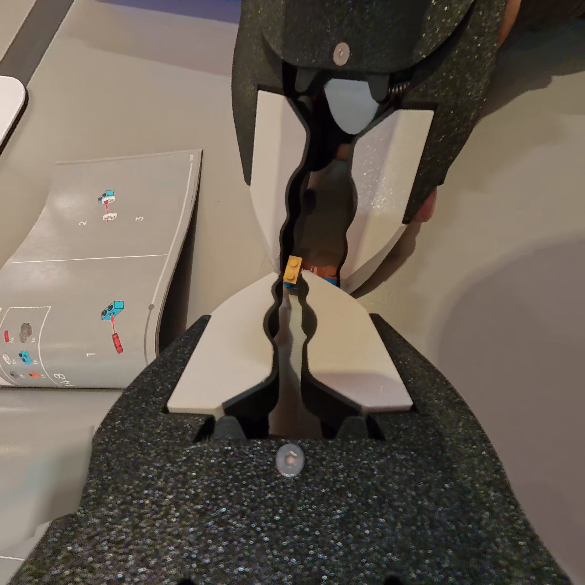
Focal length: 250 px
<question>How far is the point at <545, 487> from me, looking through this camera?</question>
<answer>~12.4 centimetres</answer>
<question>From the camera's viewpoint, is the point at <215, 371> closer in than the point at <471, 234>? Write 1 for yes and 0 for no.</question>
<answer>1</answer>
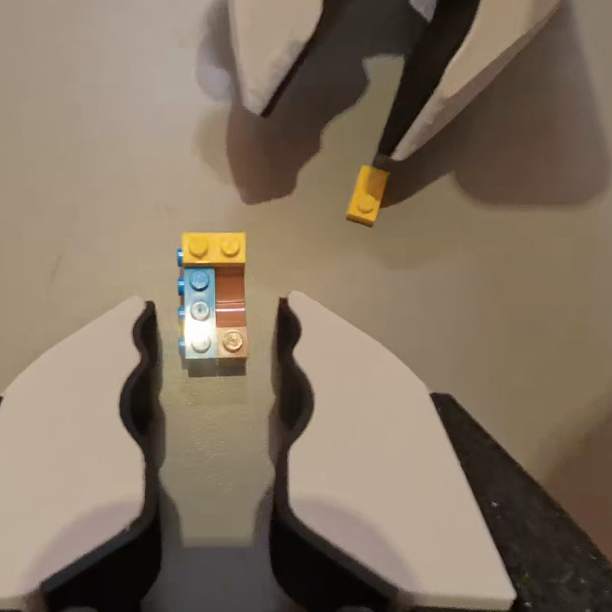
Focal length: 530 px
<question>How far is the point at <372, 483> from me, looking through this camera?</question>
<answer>~7.8 centimetres</answer>
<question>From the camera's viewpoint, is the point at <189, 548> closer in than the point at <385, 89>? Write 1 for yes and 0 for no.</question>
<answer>1</answer>
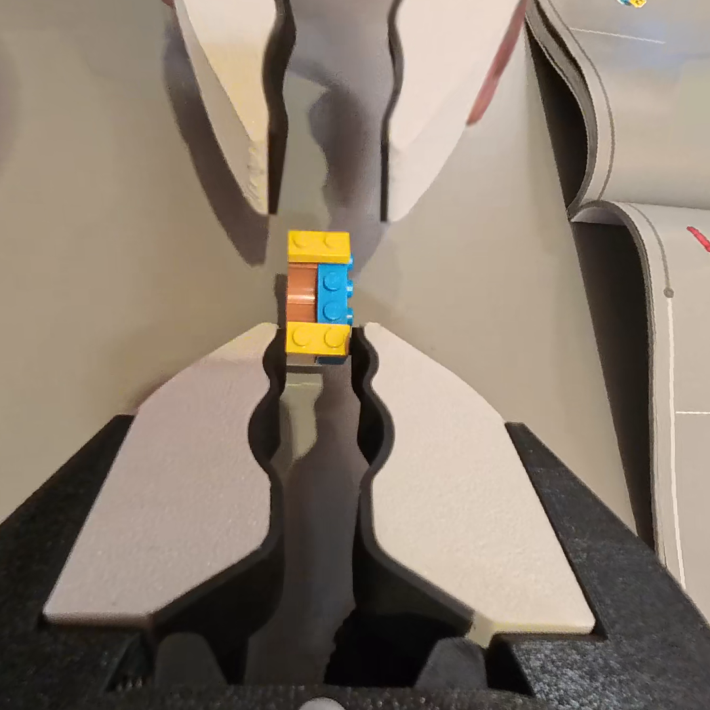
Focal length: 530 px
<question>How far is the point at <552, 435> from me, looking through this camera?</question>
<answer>~17.8 centimetres</answer>
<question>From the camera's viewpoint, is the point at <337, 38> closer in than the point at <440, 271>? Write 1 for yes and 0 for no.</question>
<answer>0</answer>
